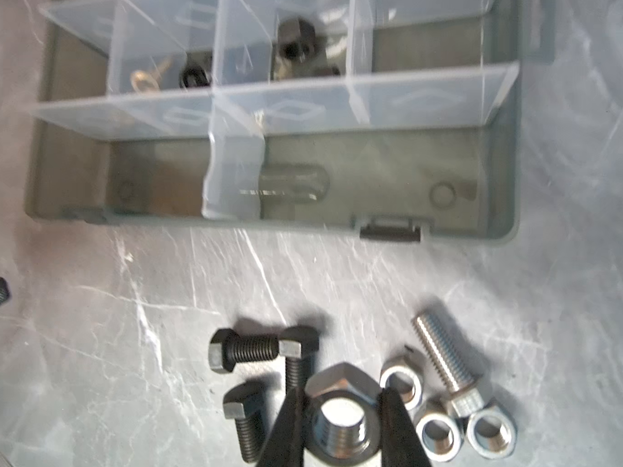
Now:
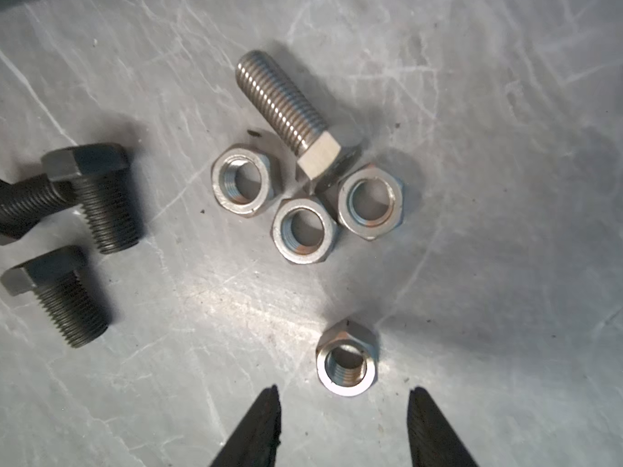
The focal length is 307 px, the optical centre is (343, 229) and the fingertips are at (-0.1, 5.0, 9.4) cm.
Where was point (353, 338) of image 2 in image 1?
out of view
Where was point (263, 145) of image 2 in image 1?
[413, 358]
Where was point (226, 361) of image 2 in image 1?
out of view
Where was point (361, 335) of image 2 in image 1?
out of view
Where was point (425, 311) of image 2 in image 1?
out of view
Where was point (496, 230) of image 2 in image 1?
out of view
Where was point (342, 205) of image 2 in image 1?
[470, 429]
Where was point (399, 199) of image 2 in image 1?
[513, 439]
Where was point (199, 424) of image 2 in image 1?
out of view
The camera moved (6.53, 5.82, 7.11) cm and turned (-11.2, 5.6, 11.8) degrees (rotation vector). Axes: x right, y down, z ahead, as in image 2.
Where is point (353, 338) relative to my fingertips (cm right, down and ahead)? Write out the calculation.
Same point in image 1: out of view, so can't triangulate
Depth by eye ≈ 11.9 cm
Right of the camera ≈ 0.4 cm
Down from the camera ≈ 4.0 cm
Offset = (right, down, depth) - fingertips = (0.4, 4.0, 11.9) - (-0.1, 5.0, 9.4) = (0.5, -1.0, 2.5) cm
Between the fingers? no
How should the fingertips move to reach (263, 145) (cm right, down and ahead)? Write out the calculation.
Same point in image 1: (413, 358)
Lens distortion: small
Corrected for the turn = (413, 358) rotated by (11.2, -5.6, -11.8) degrees = (396, 278)
Shift in x = 396 - 263 = 133 px
Pixels from centre = 396 - 343 = 53 px
Depth = (focal length × move right - pixels from centre × move ahead) / shift = (307 × 6.53 - 53 × 7.11) / 133 = (2004.71 - 376.83) / 133 = 1627.88 / 133 = 12.2 cm
Right of the camera ≈ -3.2 cm
Down from the camera ≈ -3.1 cm
Offset = (right, down, depth) - fingertips = (-3.2, -3.1, 12.2) - (-0.1, 5.0, 9.4) = (-3.1, -8.1, 2.8) cm
Between the fingers? no
